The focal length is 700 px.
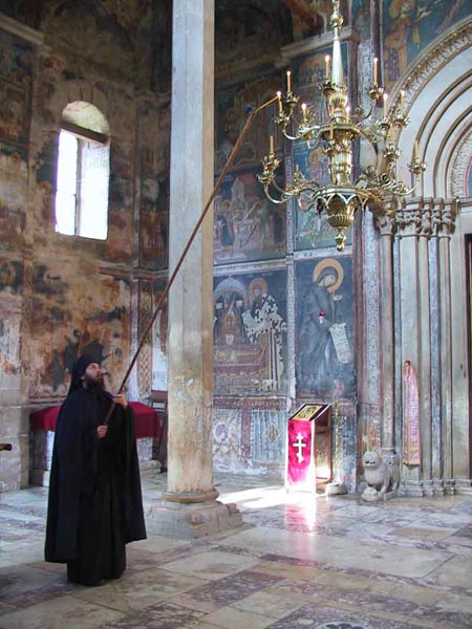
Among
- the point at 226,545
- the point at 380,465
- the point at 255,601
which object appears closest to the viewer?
the point at 255,601

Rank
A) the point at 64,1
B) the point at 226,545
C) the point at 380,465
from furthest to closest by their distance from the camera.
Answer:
the point at 64,1 > the point at 380,465 > the point at 226,545

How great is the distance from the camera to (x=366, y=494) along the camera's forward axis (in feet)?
28.2

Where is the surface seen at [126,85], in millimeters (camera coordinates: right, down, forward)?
(-1901, -3974, 12141)

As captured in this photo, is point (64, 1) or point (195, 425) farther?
point (64, 1)

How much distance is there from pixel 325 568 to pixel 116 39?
32.1 ft

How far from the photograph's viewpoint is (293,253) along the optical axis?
10.3 metres

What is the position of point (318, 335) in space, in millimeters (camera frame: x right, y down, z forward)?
(1164, 304, 9898)

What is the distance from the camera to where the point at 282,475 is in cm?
1027

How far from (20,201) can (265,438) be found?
4.99 m

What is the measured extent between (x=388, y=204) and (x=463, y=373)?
2.47m

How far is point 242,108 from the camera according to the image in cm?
1135

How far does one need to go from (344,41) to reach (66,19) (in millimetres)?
4526

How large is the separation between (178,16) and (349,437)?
5.67 metres

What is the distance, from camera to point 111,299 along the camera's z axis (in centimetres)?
1166

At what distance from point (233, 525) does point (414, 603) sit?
2573 millimetres

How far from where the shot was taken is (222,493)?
9.16 m

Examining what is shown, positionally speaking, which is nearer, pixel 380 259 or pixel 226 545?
pixel 226 545

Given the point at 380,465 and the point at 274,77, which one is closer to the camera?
the point at 380,465

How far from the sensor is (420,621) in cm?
428

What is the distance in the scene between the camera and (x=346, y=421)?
9539 mm

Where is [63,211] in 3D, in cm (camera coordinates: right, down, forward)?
(-281, -168, 1140)

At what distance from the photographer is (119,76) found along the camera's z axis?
12023 mm
